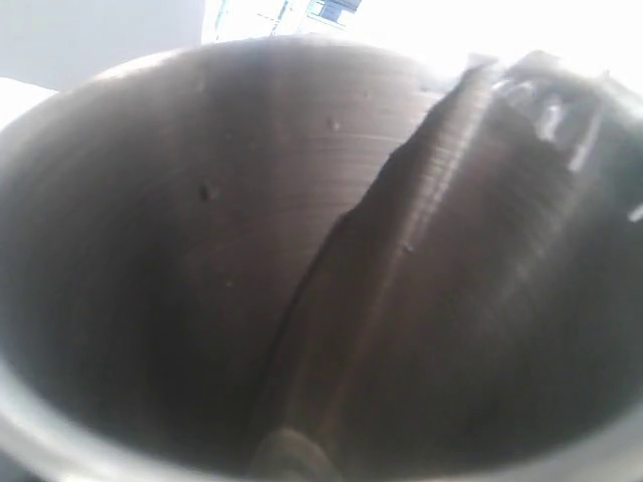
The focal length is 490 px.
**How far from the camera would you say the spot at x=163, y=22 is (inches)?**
49.5 in.

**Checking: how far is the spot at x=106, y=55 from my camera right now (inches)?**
45.2 in.

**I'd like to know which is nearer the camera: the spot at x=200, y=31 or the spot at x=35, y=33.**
The spot at x=35, y=33.

